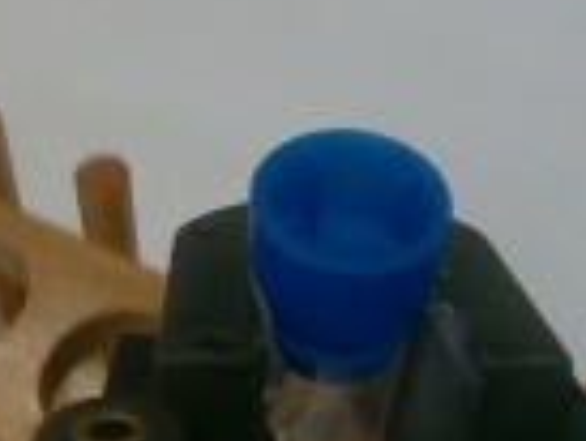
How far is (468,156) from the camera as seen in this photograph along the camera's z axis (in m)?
0.274

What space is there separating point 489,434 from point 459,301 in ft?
0.044

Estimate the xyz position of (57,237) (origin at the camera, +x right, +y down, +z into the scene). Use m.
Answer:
(-0.034, 0.003, 0.134)

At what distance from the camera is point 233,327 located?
7.9cm

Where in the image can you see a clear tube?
(348,250)

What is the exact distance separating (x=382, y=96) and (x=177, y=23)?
73 mm

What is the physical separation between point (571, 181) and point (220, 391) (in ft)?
0.698

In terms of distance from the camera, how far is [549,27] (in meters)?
0.315

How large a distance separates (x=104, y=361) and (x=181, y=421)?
5.7 centimetres

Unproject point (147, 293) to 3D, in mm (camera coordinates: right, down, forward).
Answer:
(-20, 10, 128)

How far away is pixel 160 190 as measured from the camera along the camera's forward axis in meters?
0.259

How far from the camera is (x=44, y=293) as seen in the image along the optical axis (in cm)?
12.7

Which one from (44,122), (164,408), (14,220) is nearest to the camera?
(164,408)

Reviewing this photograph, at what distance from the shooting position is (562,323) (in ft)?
0.774

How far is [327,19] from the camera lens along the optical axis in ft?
1.026

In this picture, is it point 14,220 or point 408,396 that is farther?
point 14,220

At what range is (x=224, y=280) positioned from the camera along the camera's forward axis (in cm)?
8.8
